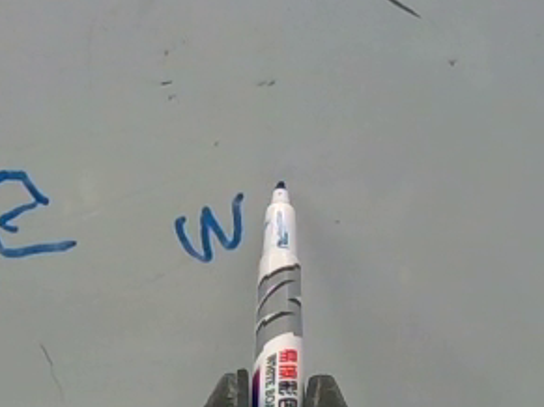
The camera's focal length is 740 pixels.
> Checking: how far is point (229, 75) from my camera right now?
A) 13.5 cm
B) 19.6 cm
B
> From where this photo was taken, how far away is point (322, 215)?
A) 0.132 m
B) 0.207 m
B
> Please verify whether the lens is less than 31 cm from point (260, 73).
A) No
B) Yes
B
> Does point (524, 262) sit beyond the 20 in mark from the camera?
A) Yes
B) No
B
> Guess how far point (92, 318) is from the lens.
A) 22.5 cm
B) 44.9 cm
A
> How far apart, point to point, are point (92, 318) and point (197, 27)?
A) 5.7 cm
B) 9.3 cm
B
